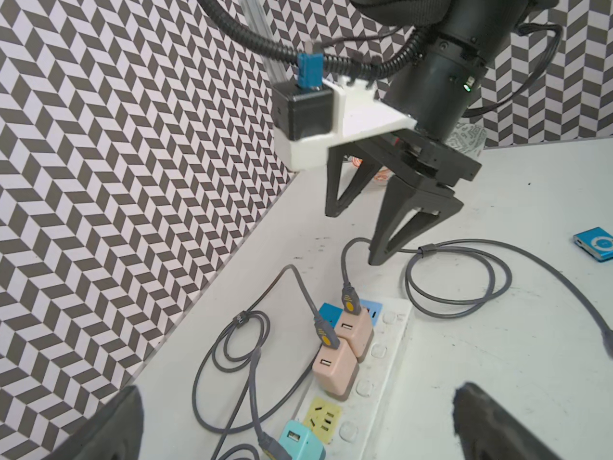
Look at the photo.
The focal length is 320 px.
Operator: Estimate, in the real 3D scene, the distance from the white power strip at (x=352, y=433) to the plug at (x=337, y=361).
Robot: Around 6.1cm.
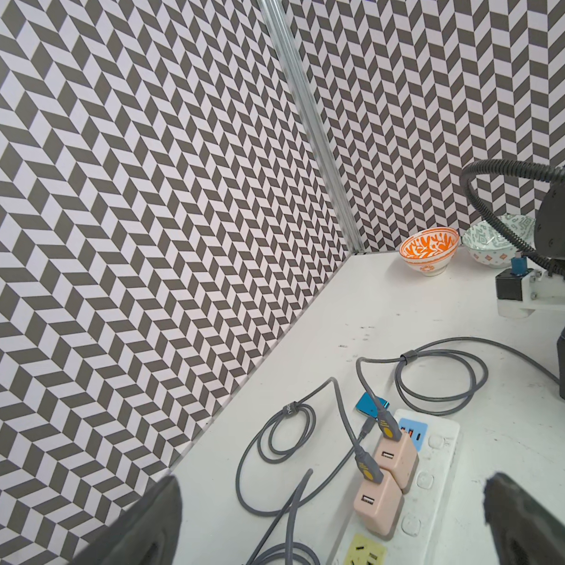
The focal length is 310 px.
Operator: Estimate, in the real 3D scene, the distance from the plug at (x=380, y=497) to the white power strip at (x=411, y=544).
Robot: Around 5.0cm.
